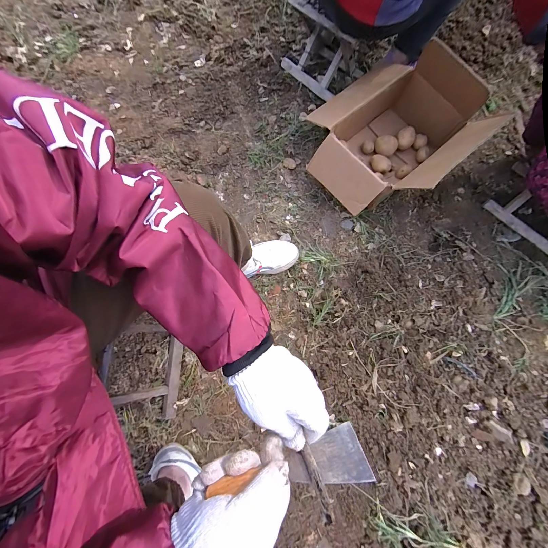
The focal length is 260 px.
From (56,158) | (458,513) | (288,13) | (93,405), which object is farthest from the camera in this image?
(288,13)

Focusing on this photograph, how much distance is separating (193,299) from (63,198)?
132 mm

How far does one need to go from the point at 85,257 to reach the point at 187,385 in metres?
0.592

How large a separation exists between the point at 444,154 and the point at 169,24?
1129 mm

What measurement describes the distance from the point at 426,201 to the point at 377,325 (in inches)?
17.92

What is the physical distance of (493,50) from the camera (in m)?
1.022

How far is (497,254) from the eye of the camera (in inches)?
32.64

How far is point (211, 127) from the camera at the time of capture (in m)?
0.924

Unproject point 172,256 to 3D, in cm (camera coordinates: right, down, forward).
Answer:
(-9.9, -1.7, 25.0)

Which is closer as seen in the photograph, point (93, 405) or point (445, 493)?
point (93, 405)

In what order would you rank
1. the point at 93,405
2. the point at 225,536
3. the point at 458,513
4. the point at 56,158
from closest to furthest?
the point at 56,158 < the point at 225,536 < the point at 93,405 < the point at 458,513

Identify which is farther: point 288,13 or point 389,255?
point 288,13

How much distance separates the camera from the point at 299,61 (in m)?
0.937

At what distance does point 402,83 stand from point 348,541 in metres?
1.295

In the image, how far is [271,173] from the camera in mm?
892

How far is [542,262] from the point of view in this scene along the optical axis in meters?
0.808

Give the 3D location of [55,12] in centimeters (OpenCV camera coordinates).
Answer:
(-87.1, -104.3, 102.4)

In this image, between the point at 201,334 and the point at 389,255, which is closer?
the point at 201,334

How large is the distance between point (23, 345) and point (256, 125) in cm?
95.5

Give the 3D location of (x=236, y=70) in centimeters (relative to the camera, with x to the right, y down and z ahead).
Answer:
(-13.9, -76.2, 95.9)

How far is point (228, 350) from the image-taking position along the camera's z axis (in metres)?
0.258

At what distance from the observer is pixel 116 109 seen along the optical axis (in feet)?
3.032

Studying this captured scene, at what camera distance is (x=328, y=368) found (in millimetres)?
730
